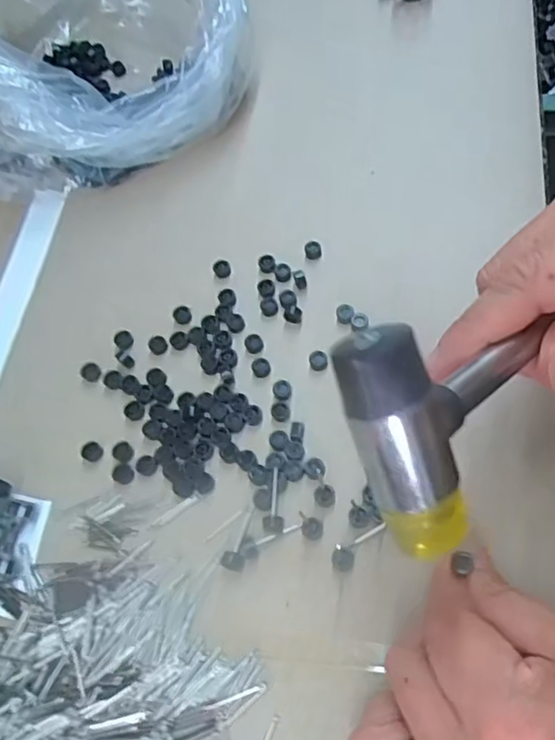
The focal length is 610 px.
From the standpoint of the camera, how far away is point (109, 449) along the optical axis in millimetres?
297

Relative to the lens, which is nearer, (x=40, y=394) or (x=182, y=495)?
(x=182, y=495)

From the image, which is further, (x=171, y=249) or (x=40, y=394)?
(x=171, y=249)

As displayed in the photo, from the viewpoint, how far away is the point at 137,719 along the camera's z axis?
0.24m

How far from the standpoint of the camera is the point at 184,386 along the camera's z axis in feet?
1.00

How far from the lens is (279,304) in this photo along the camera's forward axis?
0.32 m

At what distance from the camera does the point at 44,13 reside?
0.46 metres

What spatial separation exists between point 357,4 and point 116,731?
0.46 metres

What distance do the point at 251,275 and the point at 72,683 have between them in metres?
0.20

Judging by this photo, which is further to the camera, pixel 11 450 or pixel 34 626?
pixel 11 450

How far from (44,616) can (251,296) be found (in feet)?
0.57

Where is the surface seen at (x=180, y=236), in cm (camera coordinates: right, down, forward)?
(-5.2, -7.4, 35.9)

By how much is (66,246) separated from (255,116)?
14.5 centimetres

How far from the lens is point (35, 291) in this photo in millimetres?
352

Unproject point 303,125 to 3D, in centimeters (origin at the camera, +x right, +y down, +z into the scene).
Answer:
(2.0, -15.6, 40.2)

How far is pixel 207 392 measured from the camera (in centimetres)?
30.1

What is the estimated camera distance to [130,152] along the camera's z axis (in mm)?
366

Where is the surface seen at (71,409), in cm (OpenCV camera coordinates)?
(-9.7, 2.0, 31.3)

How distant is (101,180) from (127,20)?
0.15 meters

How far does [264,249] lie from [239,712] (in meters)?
0.23

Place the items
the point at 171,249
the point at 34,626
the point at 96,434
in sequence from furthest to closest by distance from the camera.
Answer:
the point at 171,249 → the point at 96,434 → the point at 34,626

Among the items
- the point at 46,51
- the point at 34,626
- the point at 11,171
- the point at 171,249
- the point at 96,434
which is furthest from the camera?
the point at 46,51

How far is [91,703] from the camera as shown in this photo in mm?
241
